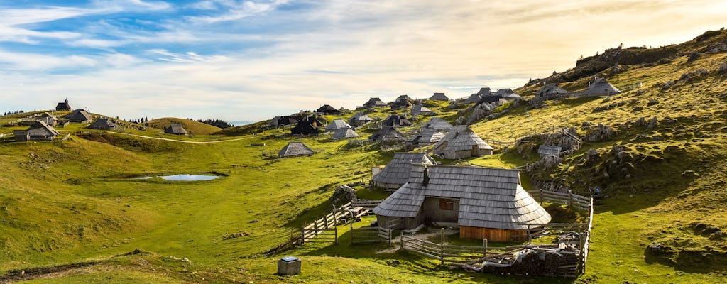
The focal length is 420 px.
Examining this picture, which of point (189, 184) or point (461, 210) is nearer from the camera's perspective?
point (461, 210)

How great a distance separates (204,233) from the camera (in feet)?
133

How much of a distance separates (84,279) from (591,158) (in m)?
38.5

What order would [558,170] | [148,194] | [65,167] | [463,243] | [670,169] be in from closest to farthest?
1. [463,243]
2. [670,169]
3. [558,170]
4. [148,194]
5. [65,167]

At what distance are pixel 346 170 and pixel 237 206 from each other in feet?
63.8

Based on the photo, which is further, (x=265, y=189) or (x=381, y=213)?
(x=265, y=189)

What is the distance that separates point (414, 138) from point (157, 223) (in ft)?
153

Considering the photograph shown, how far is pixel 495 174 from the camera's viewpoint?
2898cm

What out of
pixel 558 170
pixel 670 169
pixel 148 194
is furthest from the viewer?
pixel 148 194

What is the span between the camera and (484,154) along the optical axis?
183 ft

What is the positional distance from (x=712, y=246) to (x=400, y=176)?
25452 millimetres

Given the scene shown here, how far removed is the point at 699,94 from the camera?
2157 inches

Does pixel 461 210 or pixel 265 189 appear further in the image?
pixel 265 189

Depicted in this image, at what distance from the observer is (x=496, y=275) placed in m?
21.6

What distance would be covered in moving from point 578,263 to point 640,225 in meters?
8.82

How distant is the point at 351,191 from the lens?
41.8 m

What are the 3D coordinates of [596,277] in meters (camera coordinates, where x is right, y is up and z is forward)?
(11.36, -6.64, 20.58)

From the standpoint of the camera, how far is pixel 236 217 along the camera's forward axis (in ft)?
152

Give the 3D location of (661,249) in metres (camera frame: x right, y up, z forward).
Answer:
(15.98, -5.77, 22.59)

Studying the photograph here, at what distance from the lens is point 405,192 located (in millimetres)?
31062

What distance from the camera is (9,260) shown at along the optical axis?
31688 mm

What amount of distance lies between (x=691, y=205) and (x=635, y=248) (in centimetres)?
802

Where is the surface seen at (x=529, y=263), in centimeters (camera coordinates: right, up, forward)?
(842, -613, 2131)
